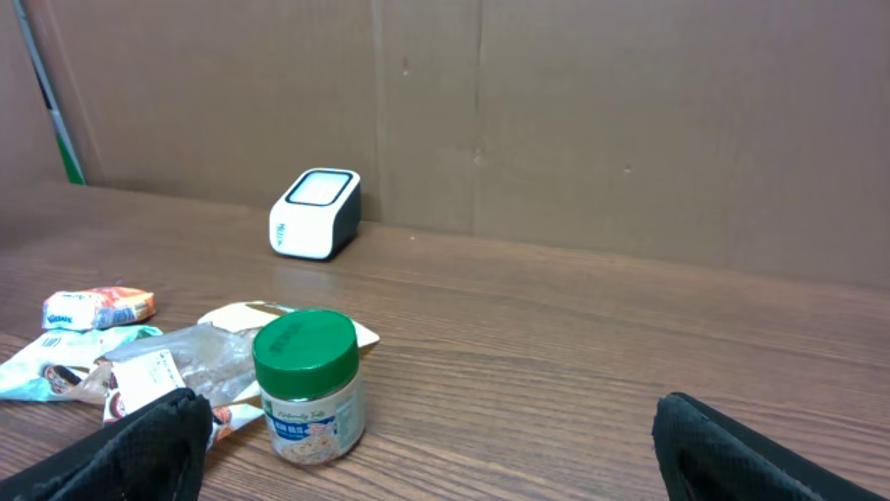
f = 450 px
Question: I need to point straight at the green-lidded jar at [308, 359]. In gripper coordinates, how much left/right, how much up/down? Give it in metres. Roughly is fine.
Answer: left: 0.08 / down: 0.10

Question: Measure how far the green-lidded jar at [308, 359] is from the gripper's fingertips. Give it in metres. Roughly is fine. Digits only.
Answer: 0.20

